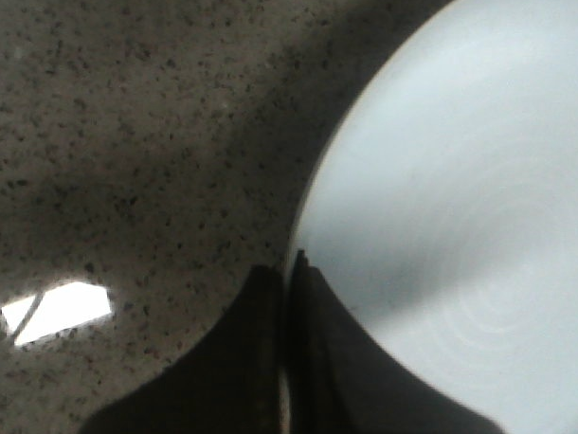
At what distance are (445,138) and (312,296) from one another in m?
0.073

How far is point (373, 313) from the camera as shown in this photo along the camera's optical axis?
0.497ft

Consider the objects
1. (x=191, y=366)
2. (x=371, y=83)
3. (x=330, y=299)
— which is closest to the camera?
(x=191, y=366)

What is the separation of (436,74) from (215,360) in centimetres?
10.5

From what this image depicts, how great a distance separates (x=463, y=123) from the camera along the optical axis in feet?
0.476

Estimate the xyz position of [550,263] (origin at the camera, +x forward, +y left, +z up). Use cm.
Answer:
(17.1, -9.5, -1.7)

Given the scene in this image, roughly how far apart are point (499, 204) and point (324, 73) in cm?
7.5

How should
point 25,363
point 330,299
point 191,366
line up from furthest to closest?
1. point 25,363
2. point 330,299
3. point 191,366

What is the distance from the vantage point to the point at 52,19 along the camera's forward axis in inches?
5.58

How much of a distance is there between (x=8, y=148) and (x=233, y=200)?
2.80 inches

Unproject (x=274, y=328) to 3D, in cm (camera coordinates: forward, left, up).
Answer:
(9.1, 0.3, -2.1)

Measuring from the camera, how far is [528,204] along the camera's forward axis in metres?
0.162

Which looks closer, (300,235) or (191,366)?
(191,366)

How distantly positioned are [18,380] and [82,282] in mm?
36

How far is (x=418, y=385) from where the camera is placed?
0.072 metres

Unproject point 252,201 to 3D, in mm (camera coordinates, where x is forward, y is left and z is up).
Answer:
(162, 13, 5)

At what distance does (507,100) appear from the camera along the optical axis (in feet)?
0.486

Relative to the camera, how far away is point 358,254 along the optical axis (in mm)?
145

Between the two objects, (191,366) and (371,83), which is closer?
(191,366)

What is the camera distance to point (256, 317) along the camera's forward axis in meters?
0.093

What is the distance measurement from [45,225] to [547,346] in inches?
7.15

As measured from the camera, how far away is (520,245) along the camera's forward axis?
165 mm
